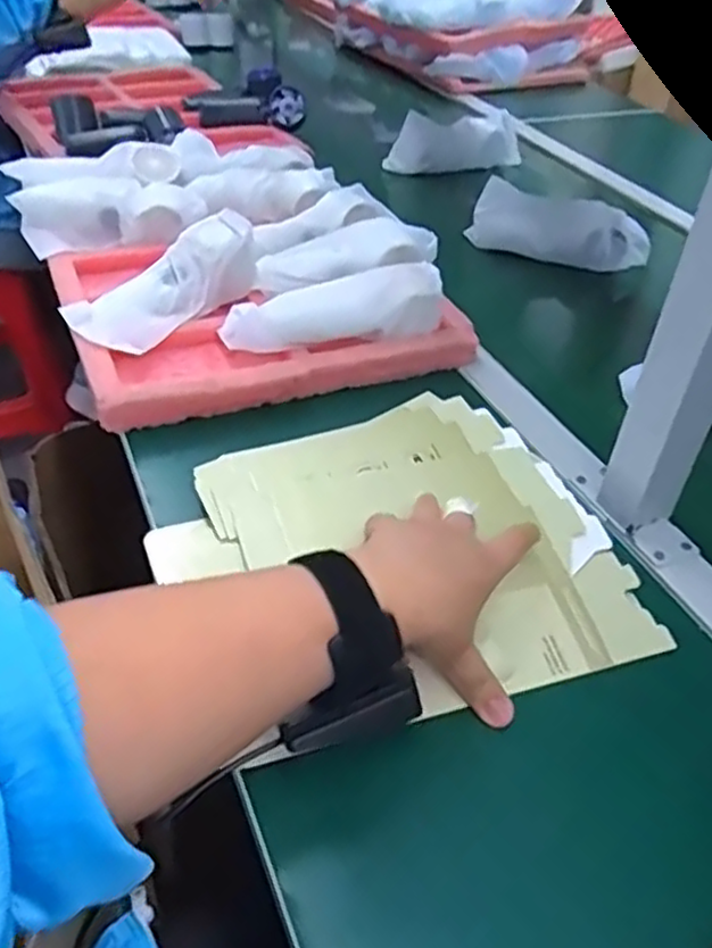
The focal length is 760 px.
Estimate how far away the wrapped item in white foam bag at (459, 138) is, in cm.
108.4
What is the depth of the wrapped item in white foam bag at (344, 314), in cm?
65.9
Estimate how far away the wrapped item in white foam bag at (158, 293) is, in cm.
66.8
